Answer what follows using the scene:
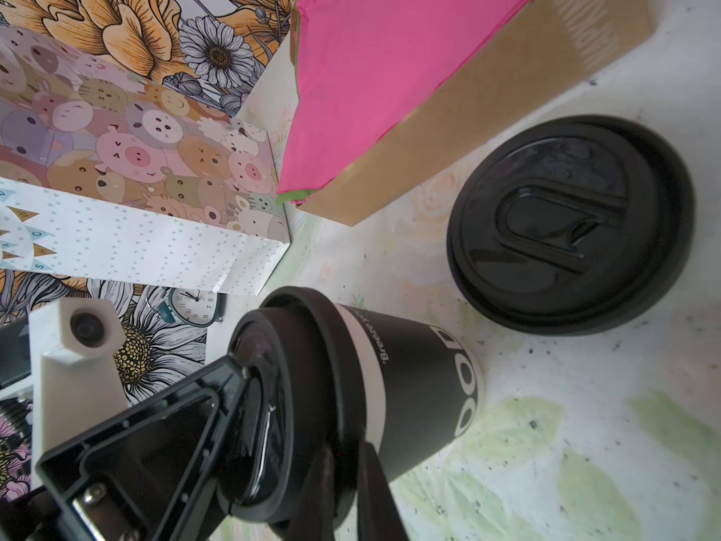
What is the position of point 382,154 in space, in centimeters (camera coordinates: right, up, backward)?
(1.3, 6.5, -18.8)

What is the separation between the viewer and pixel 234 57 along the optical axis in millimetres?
509

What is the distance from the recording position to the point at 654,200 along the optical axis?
106 mm

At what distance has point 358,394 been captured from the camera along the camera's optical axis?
0.313 feet

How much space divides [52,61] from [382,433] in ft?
1.490

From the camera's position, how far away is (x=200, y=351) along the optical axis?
1.986 feet

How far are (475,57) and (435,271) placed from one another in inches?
4.24

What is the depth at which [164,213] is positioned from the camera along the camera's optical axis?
0.277m

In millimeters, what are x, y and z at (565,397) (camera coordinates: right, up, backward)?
(94, -55, -142)

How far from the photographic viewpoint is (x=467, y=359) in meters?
0.162

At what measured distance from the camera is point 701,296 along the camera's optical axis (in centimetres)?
11.7

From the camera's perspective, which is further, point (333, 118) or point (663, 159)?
point (333, 118)

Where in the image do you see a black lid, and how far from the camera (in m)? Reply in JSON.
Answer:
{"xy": [295, 397], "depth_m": 0.090}

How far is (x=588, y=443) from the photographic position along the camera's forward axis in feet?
0.441

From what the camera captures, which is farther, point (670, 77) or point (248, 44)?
point (248, 44)

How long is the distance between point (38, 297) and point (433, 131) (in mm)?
648

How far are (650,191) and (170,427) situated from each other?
0.645 feet
